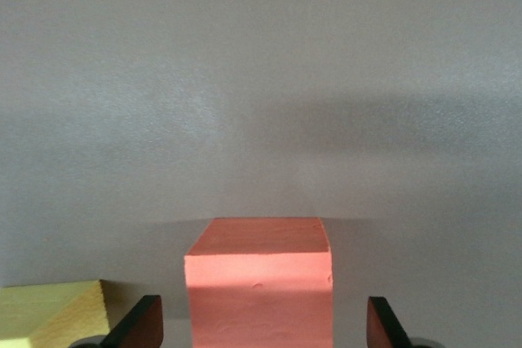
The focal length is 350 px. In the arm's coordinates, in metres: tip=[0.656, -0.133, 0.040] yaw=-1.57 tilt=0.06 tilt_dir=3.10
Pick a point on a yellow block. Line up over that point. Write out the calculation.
Yellow block: at (40, 319)
Where the gripper would land: (264, 316)
Offset right in the image ≈ -0.110 m
Offset up in the image ≈ -0.002 m
Image right, in the arm's axes = (cos(yaw), sin(yaw)) = (cos(-1.57), sin(-1.57)) = (0.001, -1.000)
Image up, in the arm's axes = (-sin(yaw), cos(yaw)) = (1.000, 0.001)
Move = offset right * image right + offset up * image up = -0.110 * (0.001, -1.000) + (-0.002) * (1.000, 0.001) = (-0.002, 0.110) m
Target = tip + move = (0.656, -0.133) + (-0.002, 0.110) = (0.654, -0.023) m
Length of the move = sqrt((-0.002)^2 + 0.110^2) = 0.110 m
Already lined up (within 0.02 m)? 0.110 >= 0.02, so no
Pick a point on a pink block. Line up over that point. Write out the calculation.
Pink block: at (258, 272)
Where the gripper would land: (264, 316)
Offset right in the image ≈ -0.001 m
Offset up in the image ≈ 0.029 m
Image right, in the arm's axes = (cos(yaw), sin(yaw)) = (cos(-1.57), sin(-1.57)) = (0.001, -1.000)
Image up, in the arm's axes = (-sin(yaw), cos(yaw)) = (1.000, 0.001)
Move = offset right * image right + offset up * image up = -0.001 * (0.001, -1.000) + 0.029 * (1.000, 0.001) = (0.029, 0.001) m
Target = tip + move = (0.656, -0.133) + (0.029, 0.001) = (0.685, -0.132) m
Length of the move = sqrt(0.029^2 + 0.001^2) = 0.029 m
Already lined up (within 0.02 m)? 0.029 >= 0.02, so no
